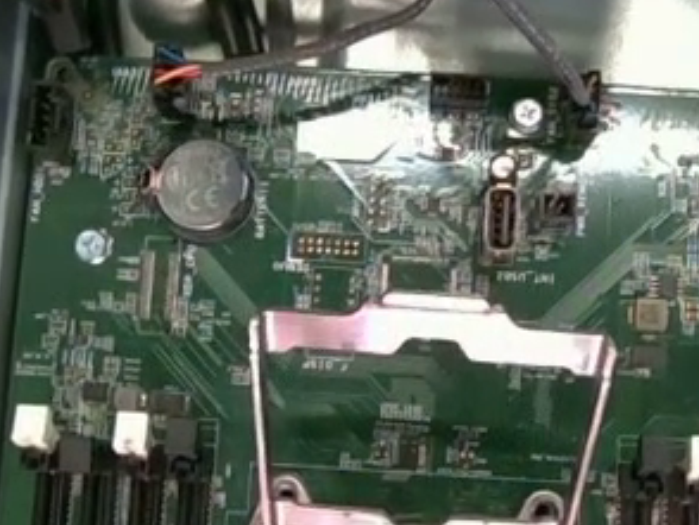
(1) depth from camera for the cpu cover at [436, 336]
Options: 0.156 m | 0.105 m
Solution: 0.156 m
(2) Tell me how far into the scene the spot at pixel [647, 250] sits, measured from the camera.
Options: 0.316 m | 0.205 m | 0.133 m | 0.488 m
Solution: 0.205 m
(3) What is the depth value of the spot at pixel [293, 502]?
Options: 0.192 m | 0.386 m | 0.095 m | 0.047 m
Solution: 0.192 m
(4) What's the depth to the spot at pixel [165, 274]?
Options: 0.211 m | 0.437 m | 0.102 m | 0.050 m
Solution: 0.211 m
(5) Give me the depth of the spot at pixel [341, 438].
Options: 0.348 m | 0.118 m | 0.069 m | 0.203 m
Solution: 0.203 m
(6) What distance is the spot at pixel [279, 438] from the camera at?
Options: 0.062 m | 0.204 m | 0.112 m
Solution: 0.204 m
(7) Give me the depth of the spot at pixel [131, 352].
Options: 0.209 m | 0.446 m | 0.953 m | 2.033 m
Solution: 0.209 m
